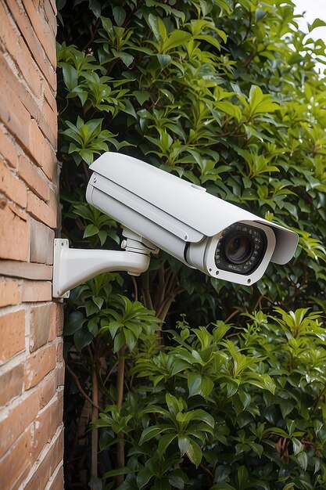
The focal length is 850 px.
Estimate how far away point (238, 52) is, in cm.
181.6
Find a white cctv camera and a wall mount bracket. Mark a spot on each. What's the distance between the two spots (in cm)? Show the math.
White cctv camera: at (182, 222), depth ≈ 119.5 cm
Wall mount bracket: at (97, 261), depth ≈ 129.6 cm
Gap in the image plane ≈ 14.0 cm
Depth gap = 129.6 - 119.5 = 10.1 cm
Distance = √(gap in the image plane² + depth gap²) = √(14.0² + 10.1²) = 17.3 cm
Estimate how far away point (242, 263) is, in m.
1.246
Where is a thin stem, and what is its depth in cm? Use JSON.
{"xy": [120, 404], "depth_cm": 157.0}
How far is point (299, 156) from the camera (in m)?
1.804
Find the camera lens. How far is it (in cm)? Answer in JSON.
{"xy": [240, 248], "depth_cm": 124.5}
